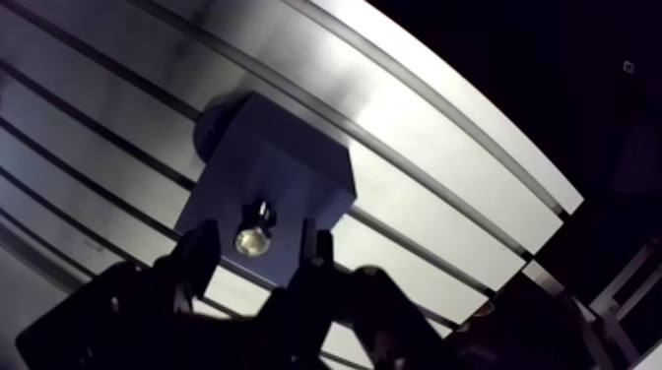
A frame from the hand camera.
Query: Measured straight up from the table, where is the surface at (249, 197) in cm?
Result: Its height is 7.0 centimeters.
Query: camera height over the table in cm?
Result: The camera is at 24.1 centimeters.
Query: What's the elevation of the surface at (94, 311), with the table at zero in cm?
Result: It's 16.7 centimeters up.
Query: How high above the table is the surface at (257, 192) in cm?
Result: It's 7.0 centimeters up.
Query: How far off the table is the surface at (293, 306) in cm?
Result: It's 16.2 centimeters up.
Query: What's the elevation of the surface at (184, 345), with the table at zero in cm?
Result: It's 18.1 centimeters up.
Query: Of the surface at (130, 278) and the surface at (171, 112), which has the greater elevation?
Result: It's the surface at (130, 278).
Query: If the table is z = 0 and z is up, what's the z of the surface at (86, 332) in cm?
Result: Its height is 17.5 centimeters.
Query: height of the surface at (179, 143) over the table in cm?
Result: It's 0.0 centimeters up.
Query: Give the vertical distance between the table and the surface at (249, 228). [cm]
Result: It's 9.2 centimeters up.
